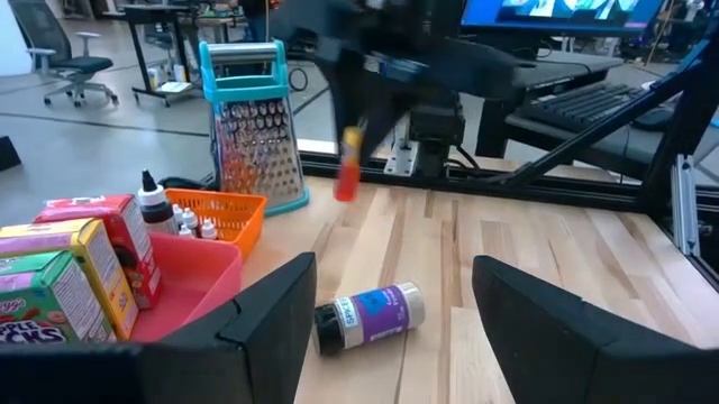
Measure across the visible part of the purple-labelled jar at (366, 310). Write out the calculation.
Real span ≈ 4.6 cm
Edge pixels: (361, 293), (376, 340)
Span in the image = √((376 - 361)² + (340 - 293)²) = 49 px
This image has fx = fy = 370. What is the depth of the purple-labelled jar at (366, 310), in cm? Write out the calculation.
Depth = focal length × real span / span in the image = 370 × 4.6 / 49 = 34.7 cm
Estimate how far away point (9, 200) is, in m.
2.151
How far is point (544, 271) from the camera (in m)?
0.468
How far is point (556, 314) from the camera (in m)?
0.069
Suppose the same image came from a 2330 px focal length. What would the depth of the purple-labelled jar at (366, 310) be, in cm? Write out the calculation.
Depth = focal length × real span / span in the image = 2330 × 4.6 / 49 = 218.7 cm
